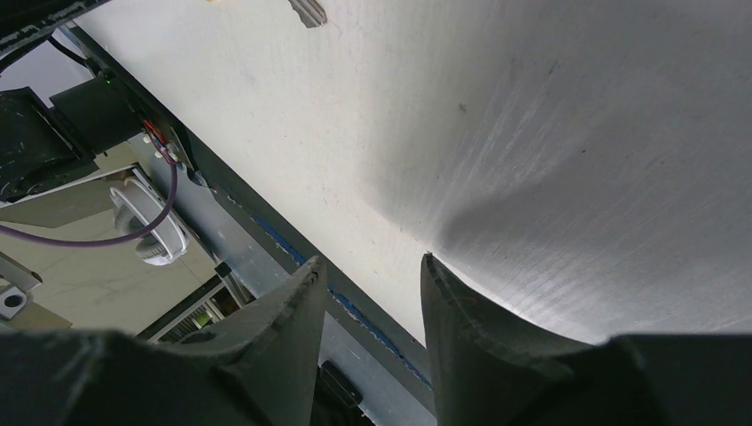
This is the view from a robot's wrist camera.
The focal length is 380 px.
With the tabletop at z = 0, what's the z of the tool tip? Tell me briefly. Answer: I'd estimate 24 millimetres.
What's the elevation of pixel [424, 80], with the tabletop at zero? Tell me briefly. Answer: Its height is 0 millimetres.
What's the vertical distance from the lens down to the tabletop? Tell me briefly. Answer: The camera is at 79 millimetres.
